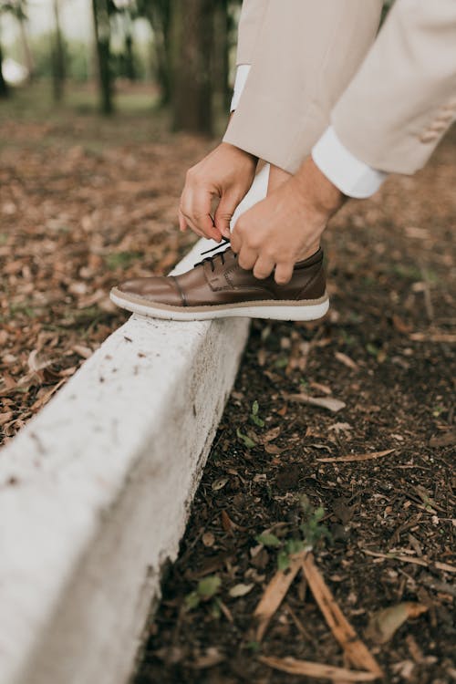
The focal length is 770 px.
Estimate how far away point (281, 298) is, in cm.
107.7
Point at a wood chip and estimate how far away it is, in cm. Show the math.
Pixel: (338, 620)
Endpoints: (303, 559), (374, 678)
Apparent size = sqrt((374 - 303)**2 + (678 - 559)**2) = 139 px
True size ~ 15.5 cm
Depth = focal length * true size / apparent size = 770 * 15.5 / 139 = 85.9 cm
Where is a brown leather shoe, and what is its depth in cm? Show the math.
Pixel: (227, 293)
Endpoints: (110, 295), (324, 289)
Apparent size = sqrt((324 - 110)**2 + (295 - 289)**2) = 214 px
True size ~ 29.2 cm
Depth = focal length * true size / apparent size = 770 * 29.2 / 214 = 105.1 cm
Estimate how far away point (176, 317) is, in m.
1.016
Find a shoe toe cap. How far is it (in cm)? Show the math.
Pixel: (152, 289)
Endpoints: (119, 285), (179, 294)
Apparent size = sqrt((179 - 119)**2 + (294 - 285)**2) = 61 px
True size ~ 8.2 cm
Depth = focal length * true size / apparent size = 770 * 8.2 / 61 = 103.5 cm
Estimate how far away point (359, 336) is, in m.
1.438
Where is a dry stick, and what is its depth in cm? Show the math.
Pixel: (275, 594)
Endpoints: (256, 639), (303, 551)
Apparent size = sqrt((303 - 256)**2 + (639 - 551)**2) = 100 px
True size ~ 11.6 cm
Depth = focal length * true size / apparent size = 770 * 11.6 / 100 = 89.3 cm
